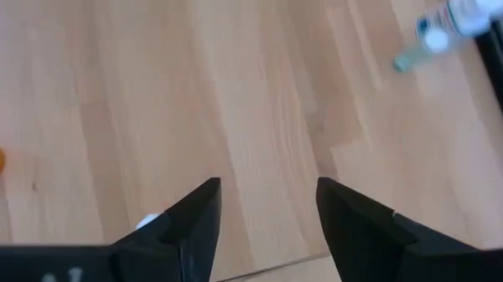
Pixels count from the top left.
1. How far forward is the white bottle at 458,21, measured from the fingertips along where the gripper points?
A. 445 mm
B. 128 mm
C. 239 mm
C
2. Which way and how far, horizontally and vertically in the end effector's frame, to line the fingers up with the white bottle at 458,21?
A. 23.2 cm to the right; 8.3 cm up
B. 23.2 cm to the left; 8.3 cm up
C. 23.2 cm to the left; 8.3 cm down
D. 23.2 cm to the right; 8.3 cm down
A
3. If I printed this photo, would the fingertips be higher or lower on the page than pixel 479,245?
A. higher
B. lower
A
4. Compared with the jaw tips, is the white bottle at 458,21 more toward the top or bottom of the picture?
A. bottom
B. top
B
